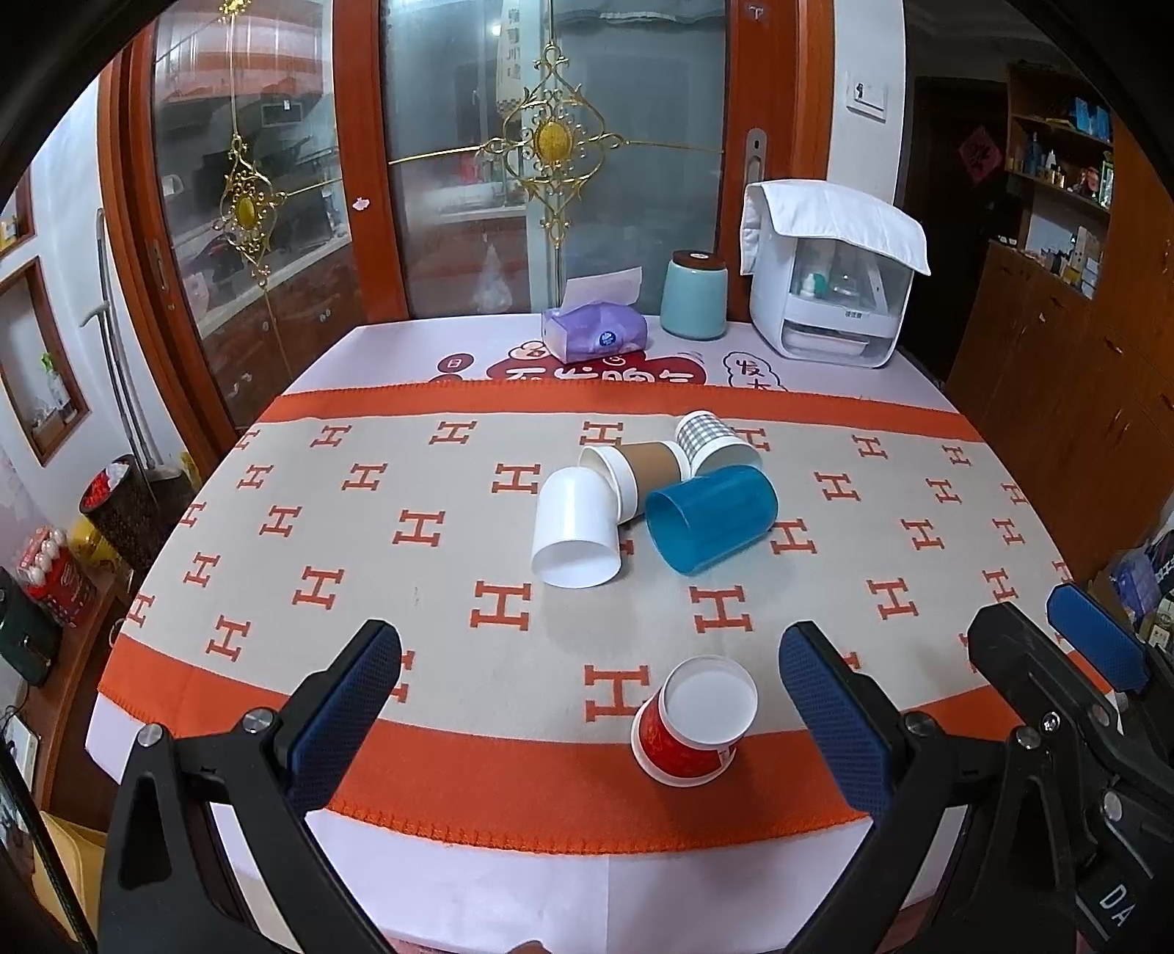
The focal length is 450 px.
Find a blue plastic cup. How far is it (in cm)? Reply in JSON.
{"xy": [706, 518], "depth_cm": 33.5}
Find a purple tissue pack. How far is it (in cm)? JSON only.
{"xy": [601, 329], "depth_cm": 61.1}
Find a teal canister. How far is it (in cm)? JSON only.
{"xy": [690, 306], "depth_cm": 65.5}
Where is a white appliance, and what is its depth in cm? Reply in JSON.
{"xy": [833, 260], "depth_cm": 55.0}
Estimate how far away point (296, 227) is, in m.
0.68
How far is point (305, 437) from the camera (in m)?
0.51
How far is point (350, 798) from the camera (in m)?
0.22
